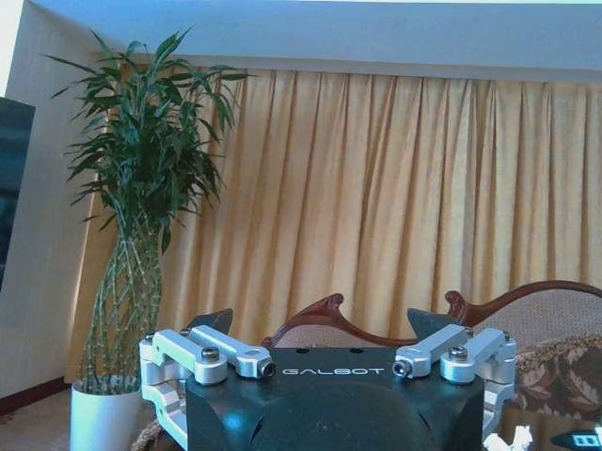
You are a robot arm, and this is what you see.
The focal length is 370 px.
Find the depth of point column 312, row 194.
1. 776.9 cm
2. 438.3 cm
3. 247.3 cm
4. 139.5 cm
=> 3
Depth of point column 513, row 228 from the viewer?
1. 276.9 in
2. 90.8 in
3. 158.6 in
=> 2
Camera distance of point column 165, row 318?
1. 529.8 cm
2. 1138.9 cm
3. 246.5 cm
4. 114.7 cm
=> 3
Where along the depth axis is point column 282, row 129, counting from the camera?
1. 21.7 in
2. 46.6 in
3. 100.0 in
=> 3
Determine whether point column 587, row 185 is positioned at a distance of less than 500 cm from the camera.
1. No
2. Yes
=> 2
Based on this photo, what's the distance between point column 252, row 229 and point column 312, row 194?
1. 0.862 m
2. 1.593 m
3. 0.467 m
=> 3
